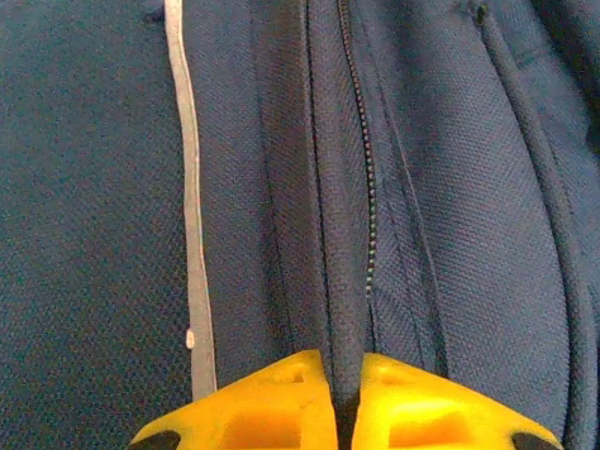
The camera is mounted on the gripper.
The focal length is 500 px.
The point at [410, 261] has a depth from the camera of 11.7cm.
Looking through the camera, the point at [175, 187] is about 15.2cm away.
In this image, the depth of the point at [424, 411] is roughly 7.2cm.
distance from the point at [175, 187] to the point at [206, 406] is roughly 9.0cm
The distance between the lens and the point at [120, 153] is 16.7cm.
